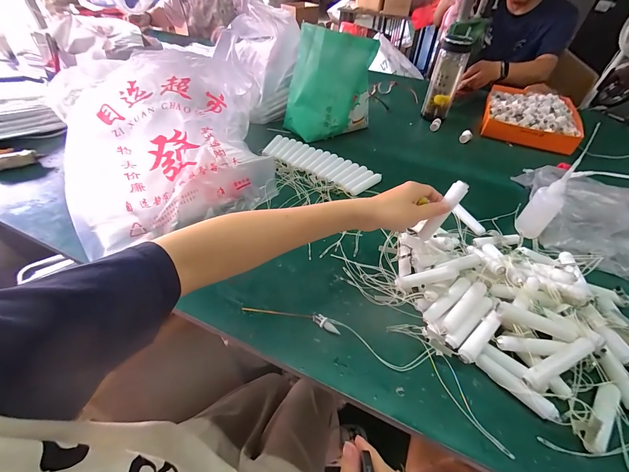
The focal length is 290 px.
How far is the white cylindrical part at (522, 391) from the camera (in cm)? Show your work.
Endpoints: (477, 357), (558, 419)
Real size ~ 12.1 cm
Apparent size = sqrt((558 - 477)**2 + (419 - 357)**2) = 102 px
Distance from the camera = focal length * real size / apparent size = 290 * 12.1 / 102 = 34.4 cm
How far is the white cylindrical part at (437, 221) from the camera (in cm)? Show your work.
Endpoints: (464, 182), (421, 239)
Real size ~ 9.6 cm
Apparent size = sqrt((464 - 421)**2 + (239 - 182)**2) = 71 px
Distance from the camera = focal length * real size / apparent size = 290 * 9.6 / 71 = 39.2 cm
